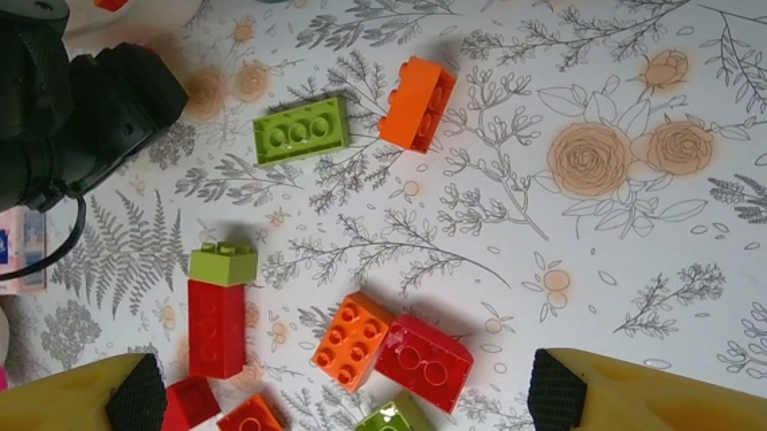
Left/right direction to push the orange brick @ <356, 333> to the small lime-green plastic brick @ <224, 263>: left.
To get to the spot where the green brick @ <312, 129> is, the orange brick @ <356, 333> should go, by the camera's axes, 1.1 inches to the left, 4.7 inches up and 1.1 inches forward.
In image terms, the vertical direction the small lime-green plastic brick @ <224, 263> must move to reach the orange brick @ <356, 333> is down.
